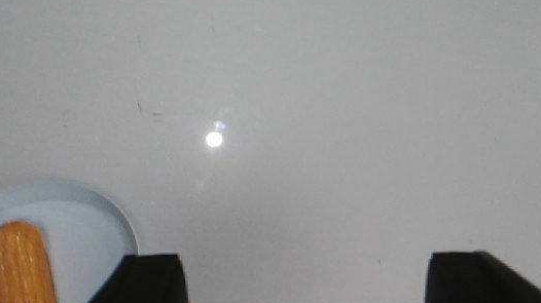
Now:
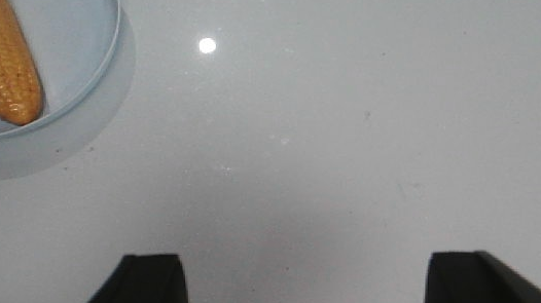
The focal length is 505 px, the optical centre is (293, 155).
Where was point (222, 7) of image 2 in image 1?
[226, 269]
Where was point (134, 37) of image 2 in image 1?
hidden
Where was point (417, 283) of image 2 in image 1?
out of view
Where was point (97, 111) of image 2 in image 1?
out of view
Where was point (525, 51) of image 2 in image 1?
out of view
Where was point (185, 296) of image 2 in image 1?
on the gripper
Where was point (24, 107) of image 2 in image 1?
out of view
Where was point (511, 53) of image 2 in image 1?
out of view
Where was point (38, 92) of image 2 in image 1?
out of view
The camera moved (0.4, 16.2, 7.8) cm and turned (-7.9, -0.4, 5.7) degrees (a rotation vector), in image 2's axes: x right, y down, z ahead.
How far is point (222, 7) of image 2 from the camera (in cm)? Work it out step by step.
Same point in image 1: (226, 269)
Lens distortion: small
Corrected for the turn = (226, 269) rotated by (7.9, 0.4, -5.7) degrees = (239, 203)
Parallax in y = 203 − 7 = 196 px
Pixels from centre = 203 − 155 = 48 px
Depth = (focal length × move down − pixels from centre × move ahead) / parallax = (505 × 16.2 − 48 × 7.8) / 196 = (8181 − 374.4) / 196 = 7806.6 / 196 = 39.8 cm
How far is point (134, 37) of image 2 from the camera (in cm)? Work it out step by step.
Same point in image 1: hidden, so can't triangulate
Depth ≈ 39.1 cm
